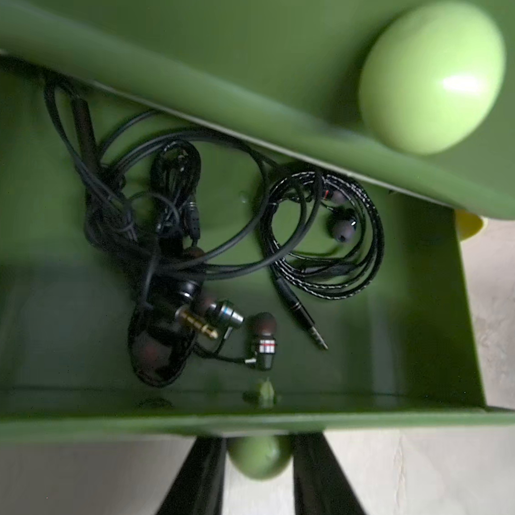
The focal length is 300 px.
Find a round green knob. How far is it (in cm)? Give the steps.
Position in the image: (435, 64)
Edges: (373, 46), (492, 106)
Apparent span = √((492 − 373)² + (106 − 46)²) = 133 px
Actual span ≈ 2.3 cm
Distance = focal length × actual span ÷ apparent span = 300 × 2.3 ÷ 133 = 5.2 cm
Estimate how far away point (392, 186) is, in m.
0.098
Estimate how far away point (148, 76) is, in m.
0.066
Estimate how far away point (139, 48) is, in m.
0.062
